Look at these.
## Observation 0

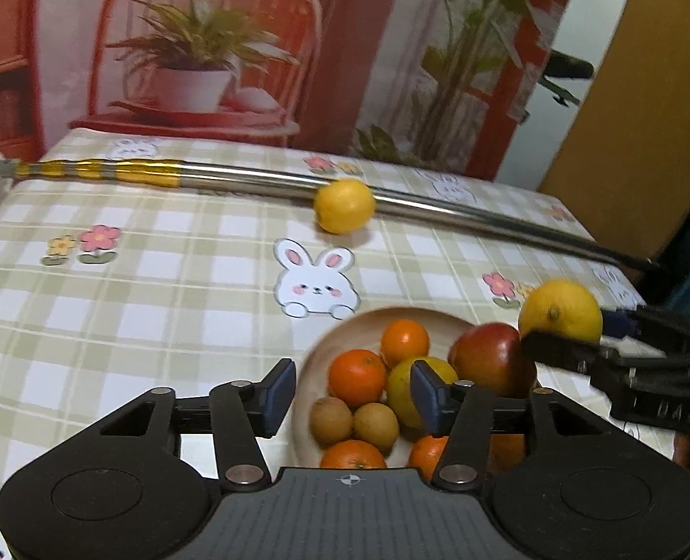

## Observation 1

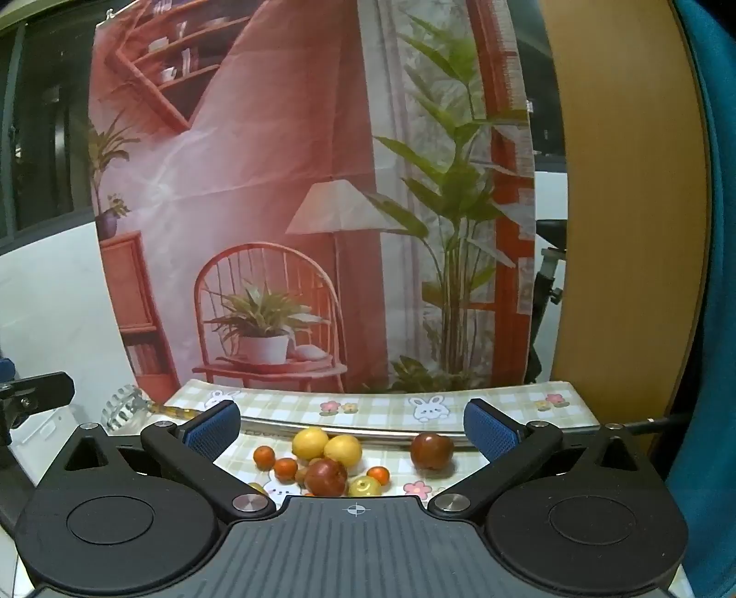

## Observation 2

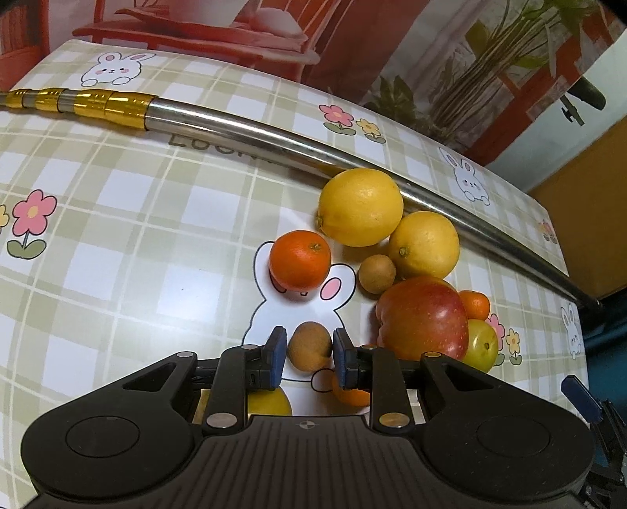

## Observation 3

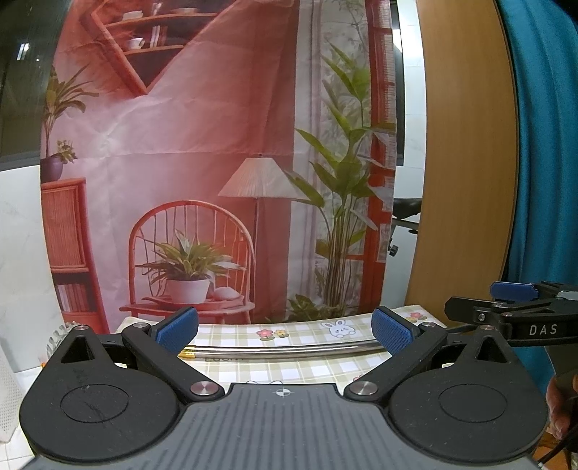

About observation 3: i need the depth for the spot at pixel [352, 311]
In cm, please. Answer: 98.9
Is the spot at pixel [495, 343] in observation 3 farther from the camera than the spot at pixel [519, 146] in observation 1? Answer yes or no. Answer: No.
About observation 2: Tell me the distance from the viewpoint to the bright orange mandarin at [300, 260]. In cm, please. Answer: 16.8
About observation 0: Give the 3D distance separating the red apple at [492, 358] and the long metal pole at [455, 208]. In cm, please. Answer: 24.5
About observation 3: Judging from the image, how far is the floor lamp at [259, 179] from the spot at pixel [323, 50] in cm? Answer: 50.2
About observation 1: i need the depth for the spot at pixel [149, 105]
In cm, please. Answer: 68.3
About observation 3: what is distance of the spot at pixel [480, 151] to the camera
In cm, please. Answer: 61.0
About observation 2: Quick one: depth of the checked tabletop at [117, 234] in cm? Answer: 15.8
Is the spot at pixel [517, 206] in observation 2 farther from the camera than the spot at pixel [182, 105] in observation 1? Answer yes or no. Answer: No.
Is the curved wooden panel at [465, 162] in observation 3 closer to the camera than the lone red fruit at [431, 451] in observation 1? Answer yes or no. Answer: No.
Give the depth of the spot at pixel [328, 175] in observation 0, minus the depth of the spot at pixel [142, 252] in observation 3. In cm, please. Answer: -30.0
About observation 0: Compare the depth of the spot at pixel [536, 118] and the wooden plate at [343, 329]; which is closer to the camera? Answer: wooden plate at [343, 329]
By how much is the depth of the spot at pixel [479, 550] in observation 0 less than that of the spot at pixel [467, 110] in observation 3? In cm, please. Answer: 56.4
